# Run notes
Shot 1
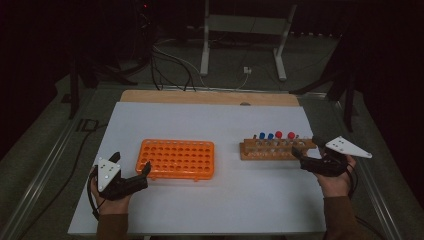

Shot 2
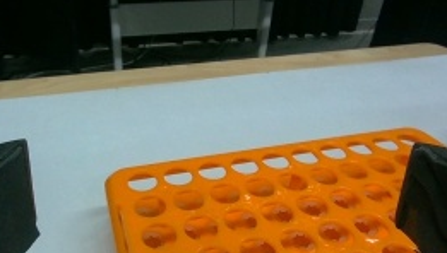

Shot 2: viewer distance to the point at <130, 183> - 25.4 centimeters.
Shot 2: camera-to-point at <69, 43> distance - 160.7 centimeters.
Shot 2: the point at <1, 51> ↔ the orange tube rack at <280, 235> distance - 207.8 centimeters.
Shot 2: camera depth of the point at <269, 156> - 26.1 centimeters.
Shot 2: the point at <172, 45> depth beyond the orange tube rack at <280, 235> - 214.5 centimeters.
